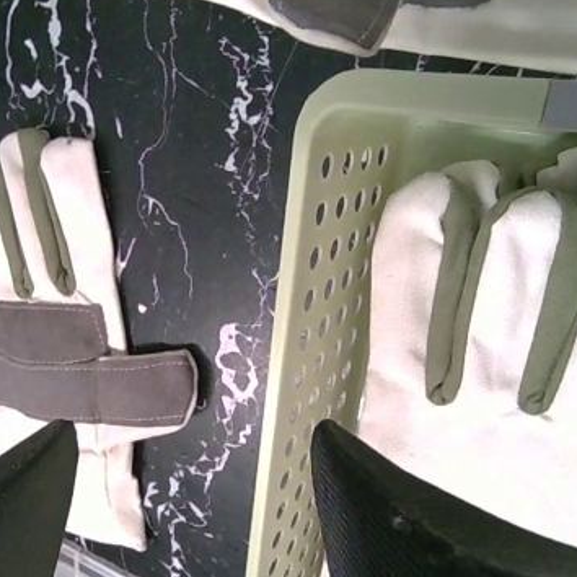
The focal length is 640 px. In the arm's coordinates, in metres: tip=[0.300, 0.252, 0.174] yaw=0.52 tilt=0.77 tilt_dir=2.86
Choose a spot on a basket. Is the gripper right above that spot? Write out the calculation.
Basket: pixel (375, 129)
Where the gripper would land: (377, 312)
Error right in the image ≈ -0.004 m
Error up in the image ≈ 0.067 m
Image right, in the arm's axes = (cos(yaw), sin(yaw)) = (cos(0.52), sin(0.52)) = (0.868, 0.497)
Image up, in the arm's axes = (-sin(yaw), cos(yaw)) = (-0.497, 0.868)
Move = error right * image right + error up * image up = -0.004 * (0.868, 0.497) + 0.067 * (-0.497, 0.868) = (-0.037, 0.056) m
Goal = tip + move = (0.300, 0.252) + (-0.037, 0.056) = (0.263, 0.308) m
Length of the move = sqrt((-0.037)^2 + 0.056^2) = 0.067 m
Lined up (within 0.02 m)? 0.067 >= 0.02, so no
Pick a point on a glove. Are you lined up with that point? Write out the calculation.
Glove: pixel (20, 248)
Where the gripper would land: (377, 312)
Error right in the image ≈ -0.219 m
Error up in the image ≈ -0.002 m
Image right, in the arm's axes = (cos(yaw), sin(yaw)) = (cos(0.52), sin(0.52)) = (0.868, 0.497)
Image up, in the arm's axes = (-sin(yaw), cos(yaw)) = (-0.497, 0.868)
Move = error right * image right + error up * image up = -0.219 * (0.868, 0.497) + (-0.002) * (-0.497, 0.868) = (-0.189, -0.111) m
Goal = tip + move = (0.300, 0.252) + (-0.189, -0.111) = (0.111, 0.141) m
Length of the move = sqrt((-0.189)^2 + (-0.111)^2) = 0.219 m
Lined up (within 0.02 m)? 0.219 >= 0.02, so no
